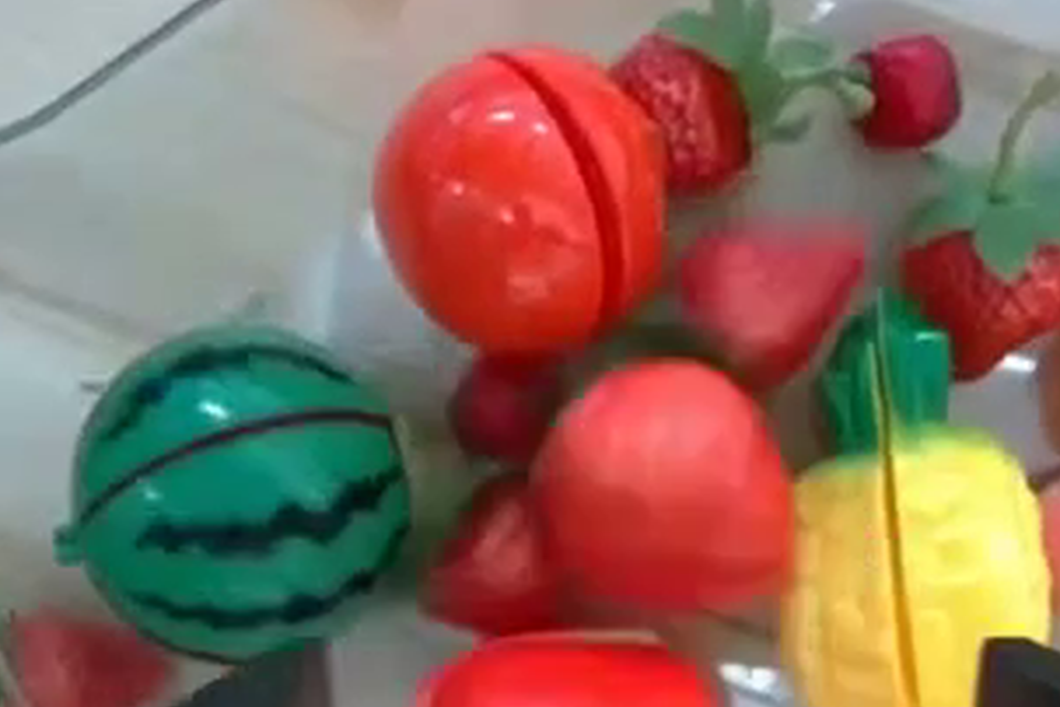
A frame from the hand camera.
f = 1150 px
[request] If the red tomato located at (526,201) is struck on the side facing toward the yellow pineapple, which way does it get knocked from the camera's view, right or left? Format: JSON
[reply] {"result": "left"}
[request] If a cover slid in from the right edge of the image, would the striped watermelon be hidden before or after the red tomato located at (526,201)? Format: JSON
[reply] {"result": "after"}
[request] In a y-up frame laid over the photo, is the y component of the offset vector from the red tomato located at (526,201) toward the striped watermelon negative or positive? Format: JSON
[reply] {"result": "negative"}
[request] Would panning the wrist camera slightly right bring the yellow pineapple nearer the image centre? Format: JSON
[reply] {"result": "yes"}
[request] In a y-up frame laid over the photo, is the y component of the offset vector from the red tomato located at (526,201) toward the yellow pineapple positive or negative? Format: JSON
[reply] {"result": "negative"}
